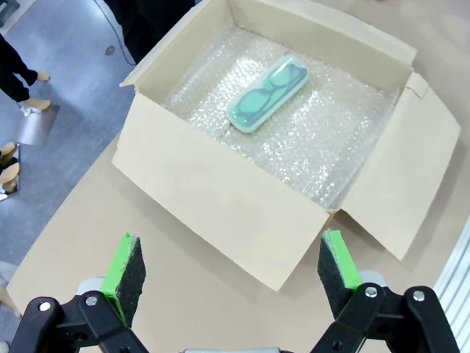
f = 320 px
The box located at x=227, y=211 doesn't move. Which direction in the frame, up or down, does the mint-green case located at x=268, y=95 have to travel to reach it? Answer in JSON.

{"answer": "down"}

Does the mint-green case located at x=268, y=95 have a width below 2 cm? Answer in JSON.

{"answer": false}

